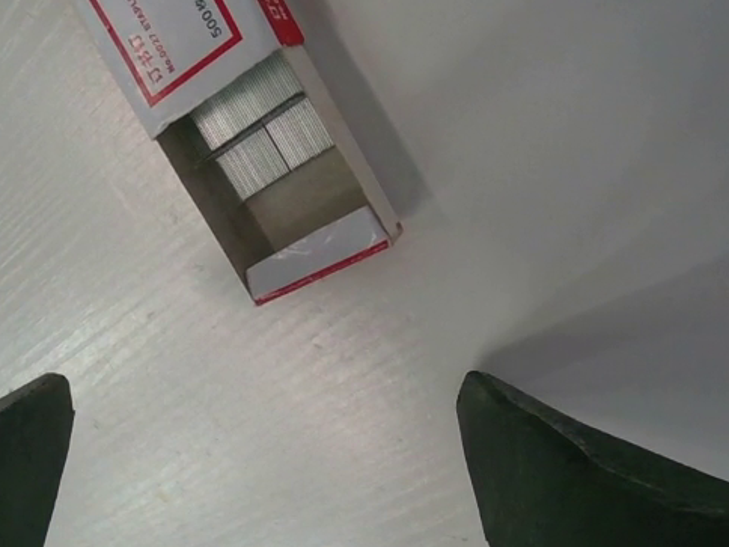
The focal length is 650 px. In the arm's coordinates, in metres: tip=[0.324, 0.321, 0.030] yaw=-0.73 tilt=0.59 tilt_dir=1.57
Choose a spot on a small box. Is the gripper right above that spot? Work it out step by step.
Small box: at (184, 9)
Going straight down, the gripper lands at: (296, 346)
Gap right in the image ~ -0.020 m
Gap up in the image ~ 0.078 m
Image right, in the arm's axes = (cos(yaw), sin(yaw)) = (cos(-0.73), sin(-0.73)) = (0.745, -0.667)
Image up, in the arm's axes = (-sin(yaw), cos(yaw)) = (0.667, 0.745)
Move = gap right * image right + gap up * image up = -0.020 * (0.745, -0.667) + 0.078 * (0.667, 0.745) = (0.037, 0.071) m
Target = tip + move = (0.324, 0.321) + (0.037, 0.071) = (0.361, 0.392) m
Distance to move = sqrt(0.037**2 + 0.071**2) = 0.080 m
Lined up (within 0.02 m)? 0.080 >= 0.02, so no
